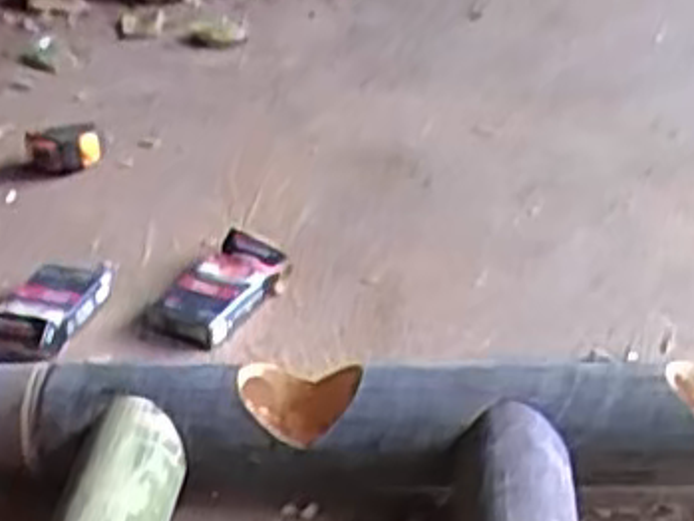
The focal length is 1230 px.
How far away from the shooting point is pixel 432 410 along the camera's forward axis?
69.1cm

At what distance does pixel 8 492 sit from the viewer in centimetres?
70.8

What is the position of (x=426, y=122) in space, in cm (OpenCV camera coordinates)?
(7.3, -12.9, 117.0)

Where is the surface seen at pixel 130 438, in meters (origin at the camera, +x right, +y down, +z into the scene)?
(-0.120, 0.098, 0.671)

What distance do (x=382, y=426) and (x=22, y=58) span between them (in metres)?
0.802

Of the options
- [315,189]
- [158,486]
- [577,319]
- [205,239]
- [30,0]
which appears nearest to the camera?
[158,486]

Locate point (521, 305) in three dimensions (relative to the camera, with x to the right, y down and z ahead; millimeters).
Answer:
(126, 33, 914)

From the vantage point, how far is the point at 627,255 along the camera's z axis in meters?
0.977

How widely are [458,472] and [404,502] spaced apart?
0.040m

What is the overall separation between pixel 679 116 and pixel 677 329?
1.060 feet

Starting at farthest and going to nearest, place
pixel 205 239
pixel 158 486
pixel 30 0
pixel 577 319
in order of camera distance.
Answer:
pixel 30 0 > pixel 205 239 > pixel 577 319 > pixel 158 486

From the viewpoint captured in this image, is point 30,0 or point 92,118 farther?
point 30,0

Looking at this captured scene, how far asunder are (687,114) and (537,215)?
23.0 cm

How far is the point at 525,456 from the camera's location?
0.655 m

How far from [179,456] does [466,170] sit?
0.515m

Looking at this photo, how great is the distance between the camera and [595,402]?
2.272 feet

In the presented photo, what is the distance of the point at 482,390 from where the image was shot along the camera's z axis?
2.296 ft

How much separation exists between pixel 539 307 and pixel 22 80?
659 millimetres

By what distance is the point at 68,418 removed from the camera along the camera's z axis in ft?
2.322

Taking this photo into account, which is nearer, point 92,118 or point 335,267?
point 335,267

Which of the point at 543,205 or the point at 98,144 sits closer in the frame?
the point at 543,205

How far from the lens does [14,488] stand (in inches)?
27.87

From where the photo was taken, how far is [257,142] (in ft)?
3.747
